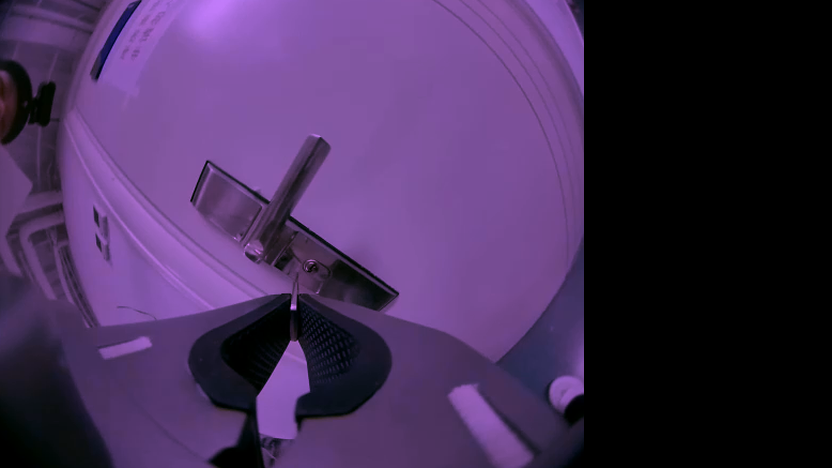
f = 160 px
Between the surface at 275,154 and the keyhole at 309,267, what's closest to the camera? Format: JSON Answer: {"value": "surface at 275,154"}
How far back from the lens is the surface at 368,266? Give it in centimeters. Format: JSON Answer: {"value_cm": 19.9}
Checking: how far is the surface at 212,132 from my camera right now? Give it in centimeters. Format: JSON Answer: {"value_cm": 17.6}
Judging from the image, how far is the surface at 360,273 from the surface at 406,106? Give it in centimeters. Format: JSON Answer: {"value_cm": 21.0}
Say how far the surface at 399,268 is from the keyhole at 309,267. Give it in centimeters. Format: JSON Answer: {"value_cm": 12.2}
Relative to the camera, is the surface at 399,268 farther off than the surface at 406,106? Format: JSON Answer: {"value": true}
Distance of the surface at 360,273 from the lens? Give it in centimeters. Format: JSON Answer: {"value_cm": 19.6}
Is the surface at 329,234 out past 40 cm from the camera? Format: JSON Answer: {"value": false}
